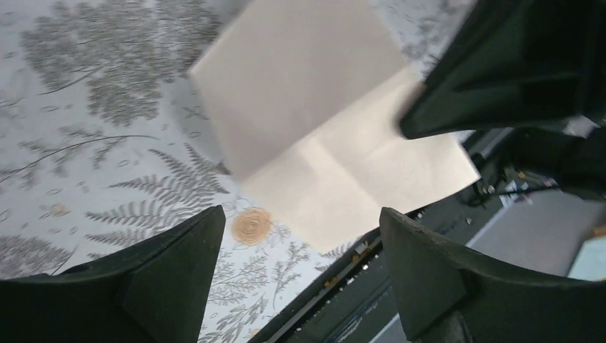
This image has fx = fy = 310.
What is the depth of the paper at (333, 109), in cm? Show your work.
Physical span ≈ 11.6 cm
Endpoints: (233, 172), (407, 64)
Apparent span = √((407 − 233)² + (172 − 64)²) = 205 px
Depth = focal length × physical span / apparent span = 310 × 11.6 / 205 = 17.5 cm
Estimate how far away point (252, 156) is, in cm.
18.5
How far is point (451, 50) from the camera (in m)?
0.150
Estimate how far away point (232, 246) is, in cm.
30.9
